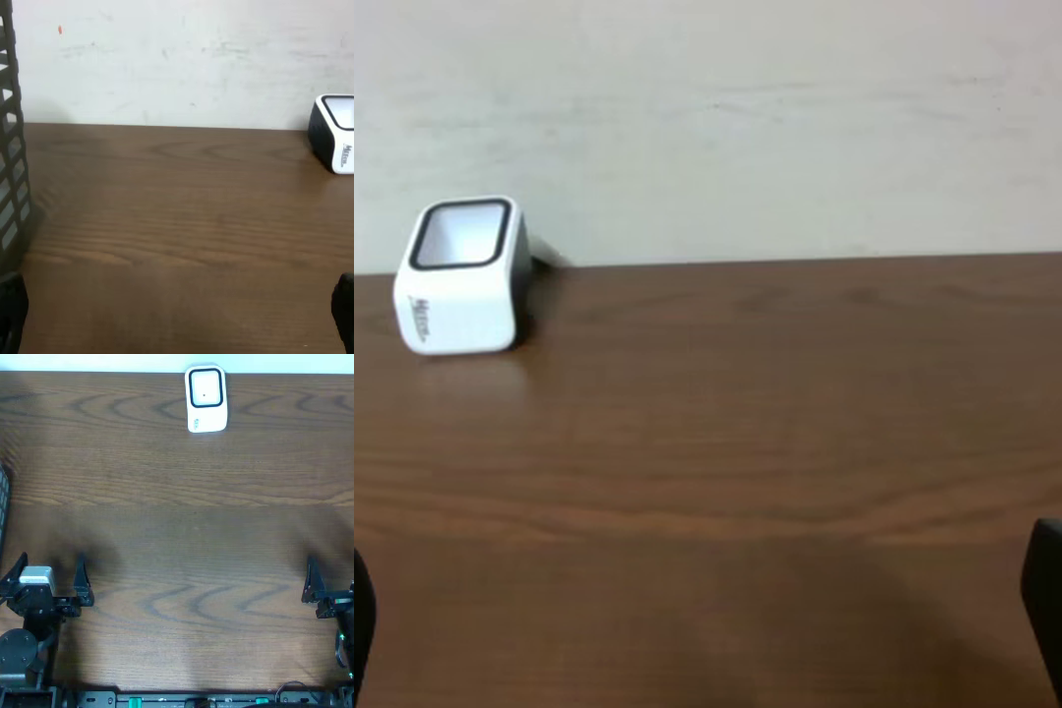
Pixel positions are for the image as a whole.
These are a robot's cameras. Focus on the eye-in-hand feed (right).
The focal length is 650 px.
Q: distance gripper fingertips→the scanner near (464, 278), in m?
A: approximately 0.418 m
